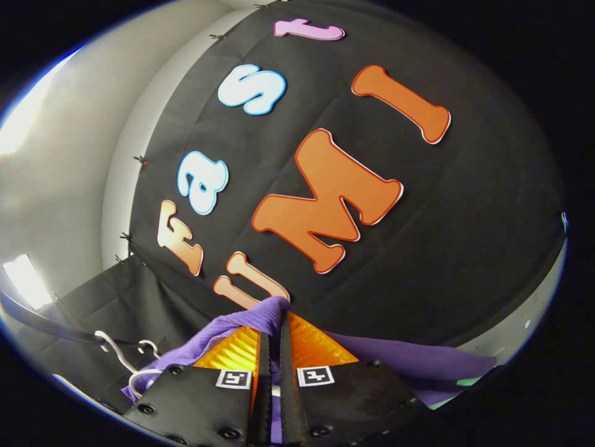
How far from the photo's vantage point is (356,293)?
0.612m

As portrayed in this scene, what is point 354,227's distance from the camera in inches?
21.09

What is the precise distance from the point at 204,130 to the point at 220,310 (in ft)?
2.925

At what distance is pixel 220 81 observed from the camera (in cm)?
52.9

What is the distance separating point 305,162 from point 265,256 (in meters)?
0.354

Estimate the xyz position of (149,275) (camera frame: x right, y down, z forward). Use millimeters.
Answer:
(-857, 352, 890)

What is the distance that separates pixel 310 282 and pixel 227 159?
542 mm

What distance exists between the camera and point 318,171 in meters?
0.525

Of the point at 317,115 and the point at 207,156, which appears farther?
the point at 207,156

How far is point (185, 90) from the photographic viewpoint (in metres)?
0.587

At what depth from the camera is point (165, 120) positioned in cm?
66.0

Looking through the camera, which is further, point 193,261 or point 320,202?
point 193,261

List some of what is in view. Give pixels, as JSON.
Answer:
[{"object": "hanger hook", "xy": [116, 348]}]

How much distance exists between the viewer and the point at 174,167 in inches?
27.01

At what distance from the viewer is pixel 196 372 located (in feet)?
0.163

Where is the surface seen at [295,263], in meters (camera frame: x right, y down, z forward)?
(-0.003, 0.143, 0.615)

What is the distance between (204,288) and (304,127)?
0.830 meters
